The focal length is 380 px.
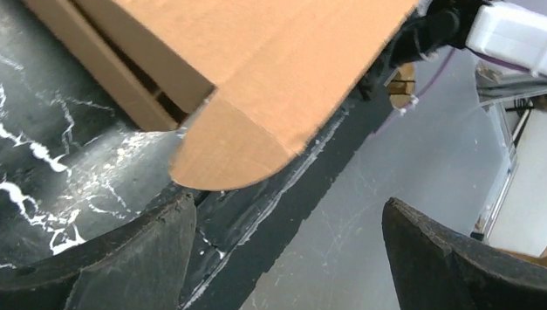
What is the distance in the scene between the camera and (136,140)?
335mm

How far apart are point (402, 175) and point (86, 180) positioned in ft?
1.53

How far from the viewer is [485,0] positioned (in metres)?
0.43

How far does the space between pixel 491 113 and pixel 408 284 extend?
0.86 m

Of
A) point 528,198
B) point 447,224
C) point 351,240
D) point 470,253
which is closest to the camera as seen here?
point 470,253

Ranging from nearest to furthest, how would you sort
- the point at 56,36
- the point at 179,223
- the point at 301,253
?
the point at 179,223 → the point at 56,36 → the point at 301,253

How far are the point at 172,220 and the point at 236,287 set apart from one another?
30.7cm

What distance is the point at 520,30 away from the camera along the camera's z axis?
1.333 ft

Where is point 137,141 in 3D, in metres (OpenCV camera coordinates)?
(-0.118, -0.011, 0.336)

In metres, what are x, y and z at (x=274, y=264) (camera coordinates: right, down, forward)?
(0.002, 0.126, 0.437)

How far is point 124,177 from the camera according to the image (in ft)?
1.08

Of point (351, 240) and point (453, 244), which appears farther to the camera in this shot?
point (351, 240)

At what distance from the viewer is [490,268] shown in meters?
0.07

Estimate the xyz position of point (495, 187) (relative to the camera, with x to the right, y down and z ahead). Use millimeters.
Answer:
(527, 77, 860)

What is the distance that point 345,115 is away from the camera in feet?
1.66

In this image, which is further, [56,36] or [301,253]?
[301,253]

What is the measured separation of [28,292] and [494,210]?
98.2 cm

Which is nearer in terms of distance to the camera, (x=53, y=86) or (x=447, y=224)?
(x=53, y=86)

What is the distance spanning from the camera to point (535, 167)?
261.1 centimetres

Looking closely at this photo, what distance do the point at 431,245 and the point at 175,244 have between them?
79 mm

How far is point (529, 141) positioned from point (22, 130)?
10.971 ft

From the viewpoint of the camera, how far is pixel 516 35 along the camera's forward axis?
41.1cm

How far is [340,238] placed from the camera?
1.669 feet
